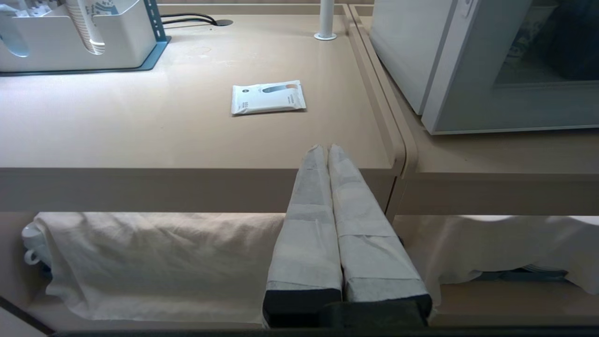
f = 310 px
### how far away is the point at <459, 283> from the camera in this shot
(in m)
0.804 m

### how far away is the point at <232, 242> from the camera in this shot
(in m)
0.720 m

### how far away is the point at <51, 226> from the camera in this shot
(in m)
0.734 m

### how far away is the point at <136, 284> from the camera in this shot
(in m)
0.783 m

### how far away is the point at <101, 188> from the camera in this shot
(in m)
0.436 m

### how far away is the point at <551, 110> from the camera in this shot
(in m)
0.435 m

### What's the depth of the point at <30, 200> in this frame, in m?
0.460 m

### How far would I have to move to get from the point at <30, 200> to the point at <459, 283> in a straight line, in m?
0.939 m

